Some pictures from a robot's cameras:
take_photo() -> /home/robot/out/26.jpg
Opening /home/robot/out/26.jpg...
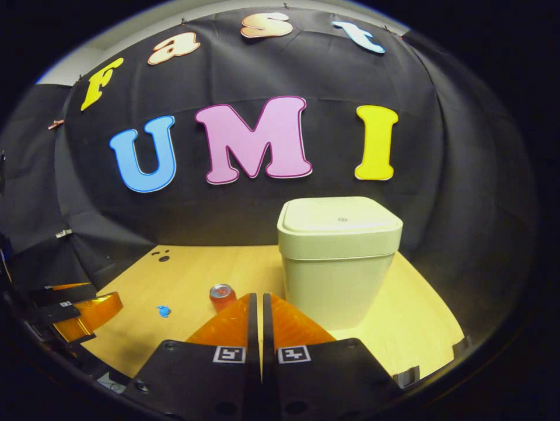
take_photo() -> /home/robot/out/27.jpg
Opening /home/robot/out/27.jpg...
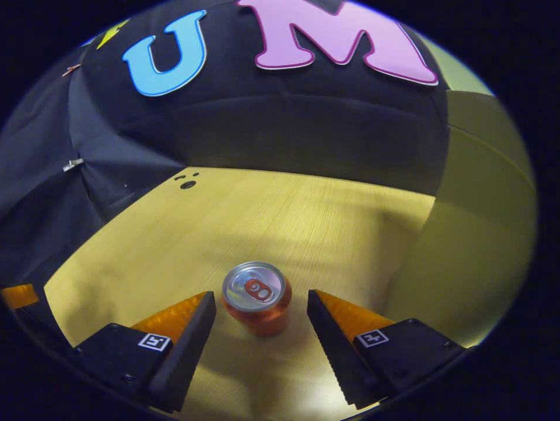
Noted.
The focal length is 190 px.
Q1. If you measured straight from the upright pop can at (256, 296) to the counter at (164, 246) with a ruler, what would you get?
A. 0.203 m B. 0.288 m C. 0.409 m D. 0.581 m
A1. B

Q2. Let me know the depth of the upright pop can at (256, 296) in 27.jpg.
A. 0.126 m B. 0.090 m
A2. A

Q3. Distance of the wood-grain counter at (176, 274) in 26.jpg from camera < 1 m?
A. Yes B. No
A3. A

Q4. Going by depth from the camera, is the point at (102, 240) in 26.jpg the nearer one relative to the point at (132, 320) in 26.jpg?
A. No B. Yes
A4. A

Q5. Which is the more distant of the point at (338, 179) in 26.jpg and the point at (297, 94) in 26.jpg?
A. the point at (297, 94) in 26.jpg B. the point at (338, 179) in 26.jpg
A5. B

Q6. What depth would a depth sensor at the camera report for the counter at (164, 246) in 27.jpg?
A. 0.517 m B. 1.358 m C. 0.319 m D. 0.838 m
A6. C

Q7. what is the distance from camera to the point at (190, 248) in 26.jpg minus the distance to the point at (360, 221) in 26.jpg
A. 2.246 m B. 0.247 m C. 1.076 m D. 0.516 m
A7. D

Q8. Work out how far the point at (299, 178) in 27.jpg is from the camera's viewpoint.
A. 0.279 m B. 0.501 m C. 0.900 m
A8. B

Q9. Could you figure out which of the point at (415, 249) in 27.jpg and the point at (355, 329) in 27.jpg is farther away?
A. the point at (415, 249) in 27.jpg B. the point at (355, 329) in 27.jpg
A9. A

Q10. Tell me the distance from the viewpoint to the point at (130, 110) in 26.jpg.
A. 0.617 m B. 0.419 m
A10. B

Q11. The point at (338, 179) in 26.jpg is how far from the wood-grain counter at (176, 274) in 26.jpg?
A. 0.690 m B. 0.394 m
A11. A

